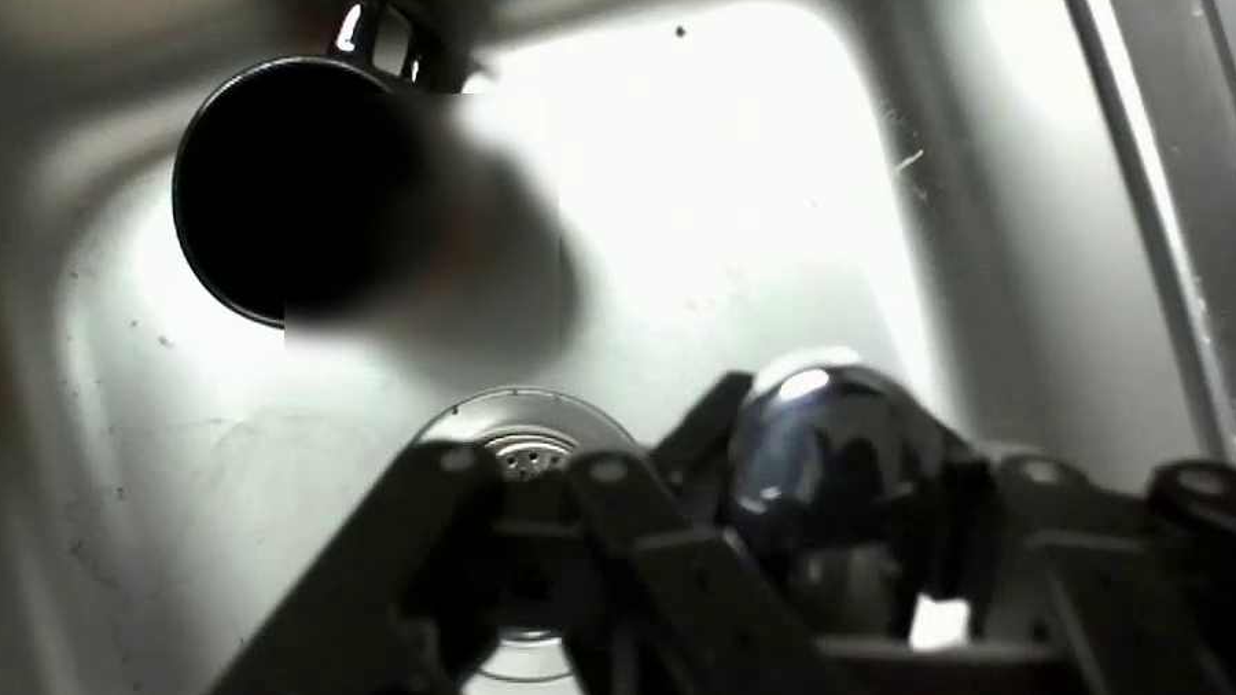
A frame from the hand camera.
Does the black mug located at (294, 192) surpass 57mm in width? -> yes
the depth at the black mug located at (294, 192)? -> 32.5cm
